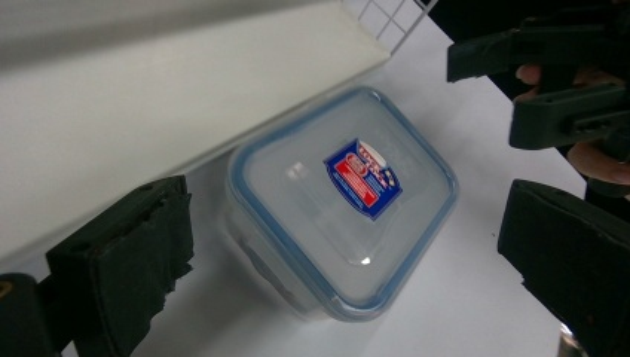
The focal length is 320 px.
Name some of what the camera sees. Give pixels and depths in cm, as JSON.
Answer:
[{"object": "container", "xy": [342, 201], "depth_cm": 14.8}]

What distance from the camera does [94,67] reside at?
0.166 m

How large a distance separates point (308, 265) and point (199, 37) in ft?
0.544

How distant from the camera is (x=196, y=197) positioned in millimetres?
173

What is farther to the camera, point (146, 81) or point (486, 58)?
point (486, 58)

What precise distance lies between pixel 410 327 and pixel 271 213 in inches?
4.85

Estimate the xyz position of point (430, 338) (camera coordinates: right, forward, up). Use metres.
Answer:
(0.070, 0.195, -0.097)

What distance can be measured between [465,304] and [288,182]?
6.44 inches

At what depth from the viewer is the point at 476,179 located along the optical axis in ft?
0.973

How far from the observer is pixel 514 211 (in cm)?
8.2

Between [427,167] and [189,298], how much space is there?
0.145 meters

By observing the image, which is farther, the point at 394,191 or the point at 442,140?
the point at 442,140

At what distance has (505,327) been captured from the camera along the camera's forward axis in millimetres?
226

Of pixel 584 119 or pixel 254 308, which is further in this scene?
pixel 254 308

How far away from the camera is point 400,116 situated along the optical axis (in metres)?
0.201

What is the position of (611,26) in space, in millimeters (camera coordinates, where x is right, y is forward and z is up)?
(162, 176, 83)

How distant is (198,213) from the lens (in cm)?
16.9

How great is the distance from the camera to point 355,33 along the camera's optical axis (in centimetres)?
29.7
